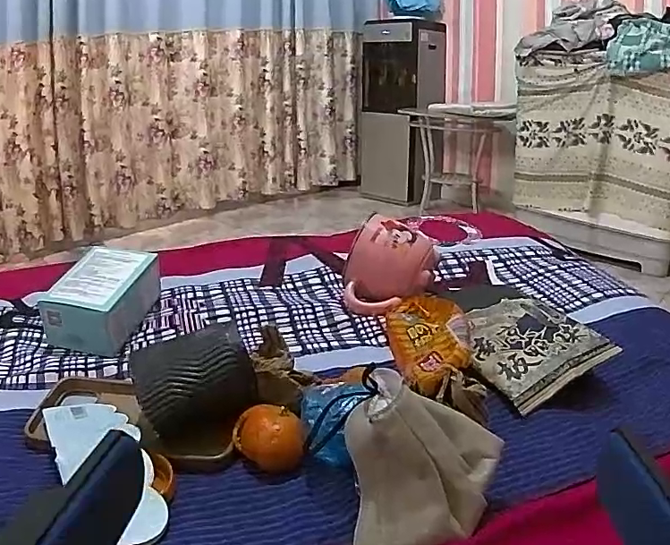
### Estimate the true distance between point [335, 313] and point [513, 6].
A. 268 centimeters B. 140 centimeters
A

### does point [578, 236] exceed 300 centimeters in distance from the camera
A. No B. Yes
A

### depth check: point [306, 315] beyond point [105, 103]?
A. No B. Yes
A

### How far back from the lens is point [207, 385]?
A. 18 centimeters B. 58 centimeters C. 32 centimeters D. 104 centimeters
C

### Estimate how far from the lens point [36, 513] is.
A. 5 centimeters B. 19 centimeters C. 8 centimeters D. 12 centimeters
C

